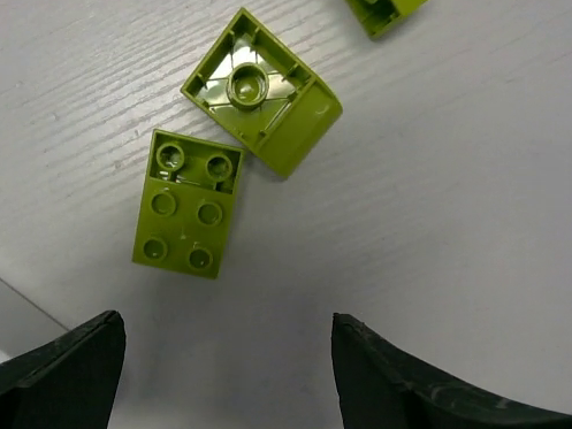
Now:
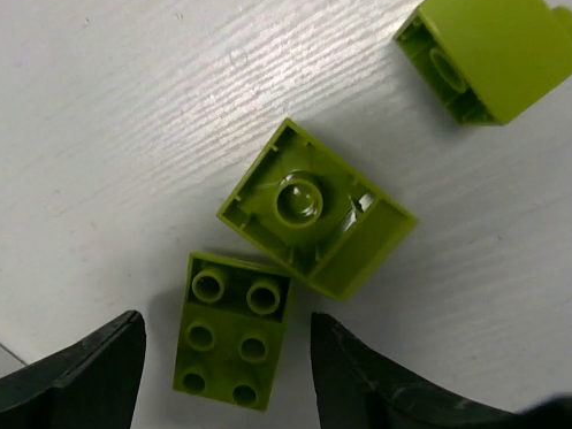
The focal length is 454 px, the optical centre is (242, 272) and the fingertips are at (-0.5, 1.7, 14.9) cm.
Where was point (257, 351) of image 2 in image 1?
[212, 215]
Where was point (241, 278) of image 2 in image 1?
[198, 150]
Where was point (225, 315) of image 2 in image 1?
[184, 186]
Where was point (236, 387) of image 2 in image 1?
[192, 251]
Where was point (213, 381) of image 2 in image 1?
[171, 247]
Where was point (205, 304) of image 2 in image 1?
[167, 173]
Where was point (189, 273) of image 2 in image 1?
[152, 146]
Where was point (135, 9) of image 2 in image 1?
out of view
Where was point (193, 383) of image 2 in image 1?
[153, 249]
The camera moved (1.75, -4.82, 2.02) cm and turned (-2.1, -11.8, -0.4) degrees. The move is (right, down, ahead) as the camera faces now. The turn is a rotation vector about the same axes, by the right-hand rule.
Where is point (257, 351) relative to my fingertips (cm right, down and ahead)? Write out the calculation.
Same point in image 1: (212, 215)
Lens distortion: small
Corrected for the turn = (212, 215) rotated by (2.1, 11.8, 0.4) degrees = (307, 198)
Shift in y = 198 - 351 = -153 px
Pixels from centre = 198 - 272 = -74 px
Depth = (focal length · move down - pixels from centre · move ahead) / shift = (454 · (-4.82) - (-74) · 2.02) / (-153) = (-2188.28 - (-149.48)) / (-153) = -2038.8 / (-153) = 13.3 cm
Right of the camera = (x - centre x) · depth / focal length = (257 - 242) · 13.3 / 454 = 0.4 cm
Down from the camera = (y - centre y) · depth / focal length = (351 - 272) · 13.3 / 454 = 2.3 cm
Offset = (right, down, depth) - fingertips = (0.4, 2.3, 13.3) - (-0.5, 1.7, 14.9) = (0.9, 0.6, -1.6) cm
Would closing now pinch that exact spot? yes
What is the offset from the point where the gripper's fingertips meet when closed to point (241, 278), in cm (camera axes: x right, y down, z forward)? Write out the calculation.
Same point in image 1: (198, 150)
Lens distortion: small
Corrected for the turn = (198, 150) rotated by (2.1, 11.8, 0.4) degrees = (293, 132)
Shift in y = 132 - 278 = -146 px
Pixels from centre = 132 - 272 = -140 px
Depth = (focal length · move down - pixels from centre · move ahead) / shift = (454 · (-4.82) - (-140) · 2.02) / (-146) = (-2188.28 - (-282.8)) / (-146) = -1905.48 / (-146) = 13.1 cm
Right of the camera = (x - centre x) · depth / focal length = (241 - 242) · 13.1 / 454 = 0.0 cm
Down from the camera = (y - centre y) · depth / focal length = (278 - 272) · 13.1 / 454 = 0.2 cm
Offset = (right, down, depth) - fingertips = (0.0, 0.2, 13.1) - (-0.5, 1.7, 14.9) = (0.5, -1.5, -1.8) cm
Would closing now pinch that exact spot? no
